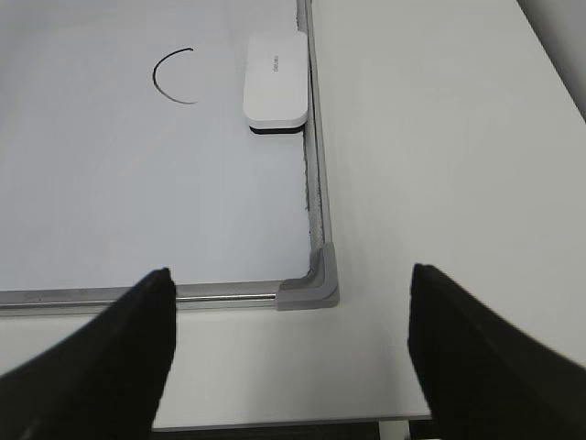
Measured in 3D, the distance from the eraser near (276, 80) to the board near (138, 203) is 7.1 inches.
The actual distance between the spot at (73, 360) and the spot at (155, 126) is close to 15.4 inches.
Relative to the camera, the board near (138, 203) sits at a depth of 15.3 inches.
